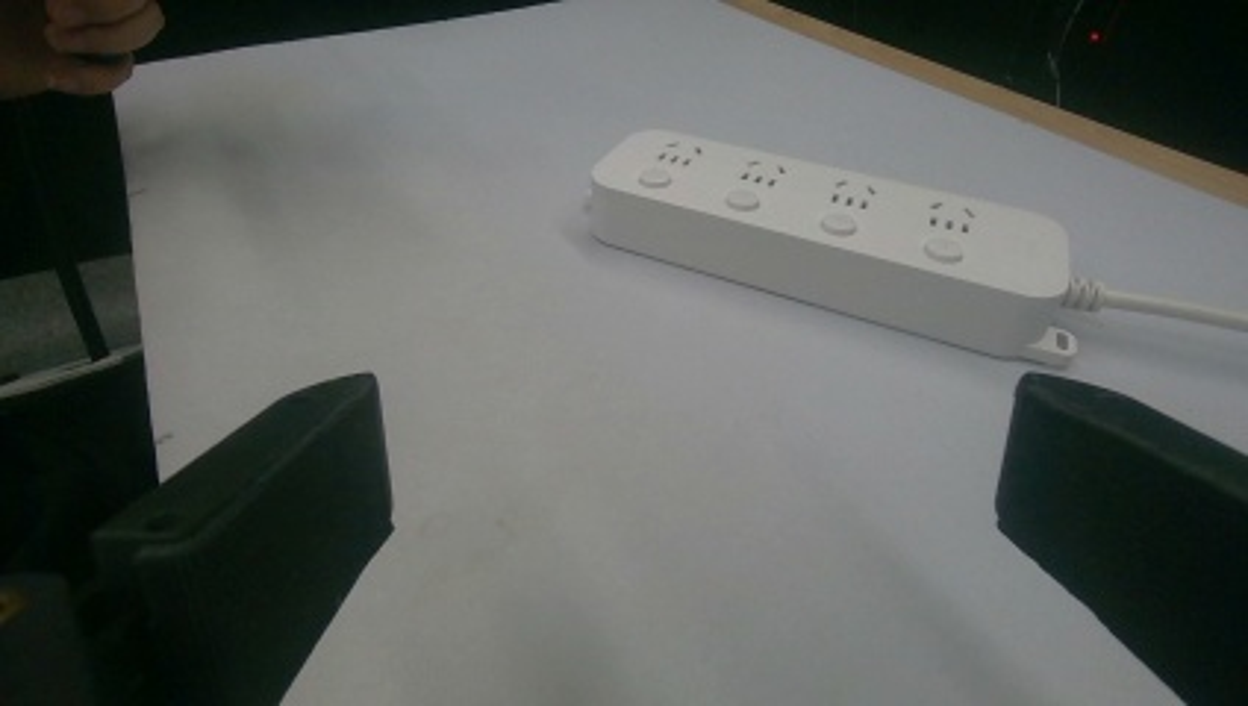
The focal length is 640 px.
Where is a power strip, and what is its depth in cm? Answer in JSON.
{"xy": [937, 263], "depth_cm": 24.6}
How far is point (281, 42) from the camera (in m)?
0.512
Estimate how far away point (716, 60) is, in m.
0.500
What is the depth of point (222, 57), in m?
0.480
